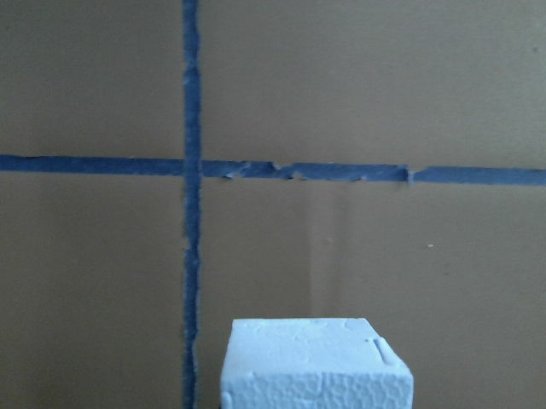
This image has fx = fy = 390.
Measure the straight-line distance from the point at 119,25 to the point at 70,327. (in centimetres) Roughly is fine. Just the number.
18

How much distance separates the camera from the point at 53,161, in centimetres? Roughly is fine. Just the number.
23

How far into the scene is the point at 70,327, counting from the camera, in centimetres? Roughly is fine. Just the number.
23

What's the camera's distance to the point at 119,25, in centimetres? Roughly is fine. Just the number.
23

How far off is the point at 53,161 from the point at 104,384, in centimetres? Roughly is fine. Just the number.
14

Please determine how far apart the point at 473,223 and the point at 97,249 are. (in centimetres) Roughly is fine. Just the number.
22

